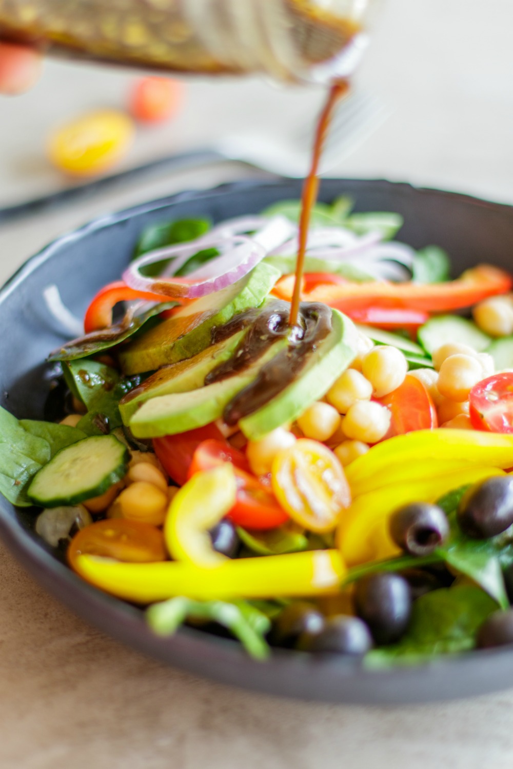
the spot at 101,471 camera depth (inches): 13.5
the avocado slice at pixel 197,324 distance from viewpoint (inches): 14.6
farther one between the sliced red onion ring at pixel 214,268 and the cucumber slice at pixel 80,472: sliced red onion ring
line length the avocado slice at pixel 197,324 to the sliced red onion ring at pixel 214,268 (inches): 1.8
the cucumber slice at pixel 80,472 to the yellow cherry tomato half at pixel 118,542 dist (inches): 1.1
the spot at 205,213 z-depth (inches): 18.4
